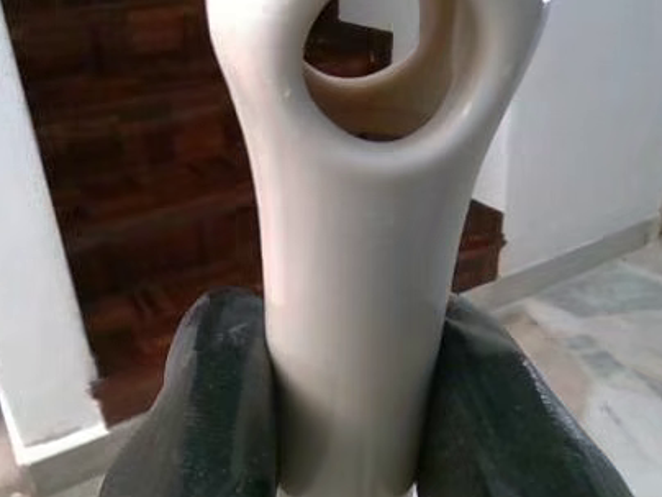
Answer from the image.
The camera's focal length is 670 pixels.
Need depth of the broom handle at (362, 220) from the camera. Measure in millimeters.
64 millimeters.
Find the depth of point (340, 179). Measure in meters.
0.063 meters.
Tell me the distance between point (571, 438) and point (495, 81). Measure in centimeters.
3.6 centimeters.
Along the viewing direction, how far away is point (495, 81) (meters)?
0.065 meters.
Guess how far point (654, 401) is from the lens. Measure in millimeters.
1171 millimeters.
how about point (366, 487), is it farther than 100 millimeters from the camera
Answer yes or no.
No.
